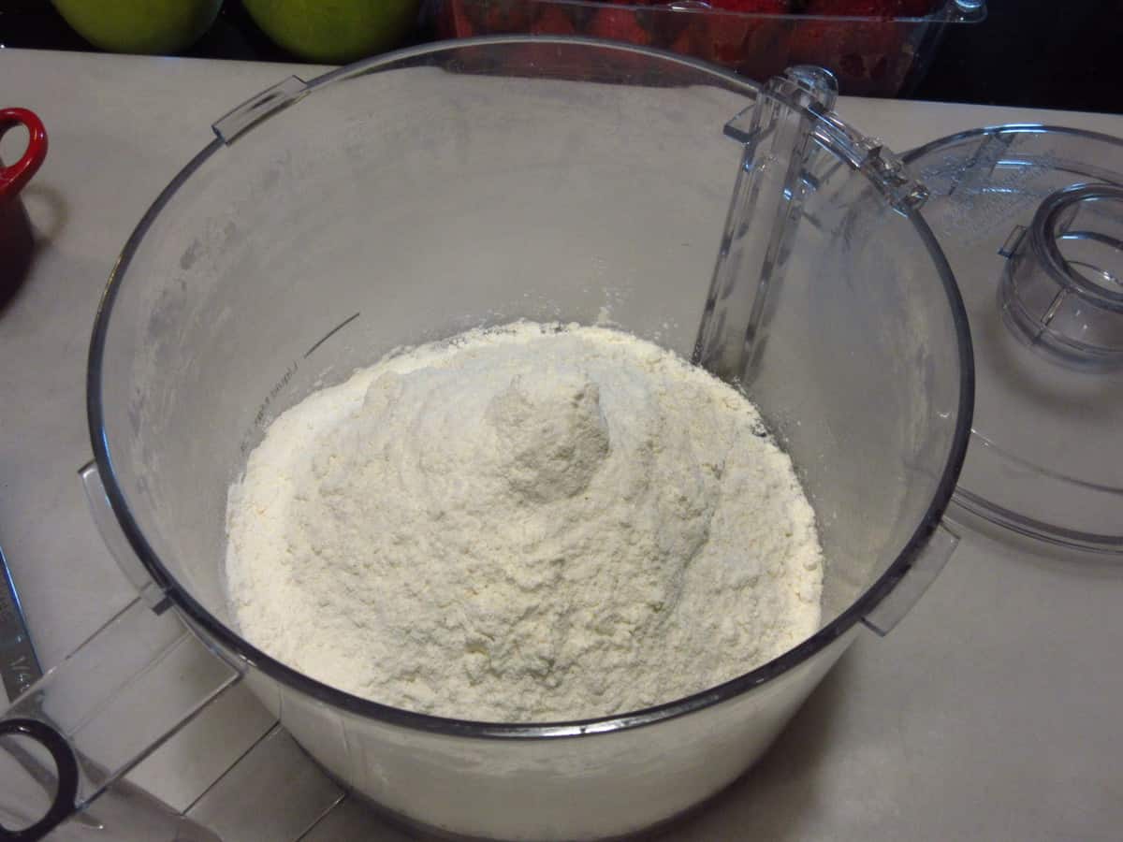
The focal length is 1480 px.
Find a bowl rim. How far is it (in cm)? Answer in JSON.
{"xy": [511, 730], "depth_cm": 32.6}
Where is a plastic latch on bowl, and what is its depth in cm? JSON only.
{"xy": [913, 582], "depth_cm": 35.3}
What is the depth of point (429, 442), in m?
0.422
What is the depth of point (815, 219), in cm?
46.5
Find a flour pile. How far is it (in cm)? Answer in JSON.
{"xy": [523, 529], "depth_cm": 40.0}
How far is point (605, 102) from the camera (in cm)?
50.0
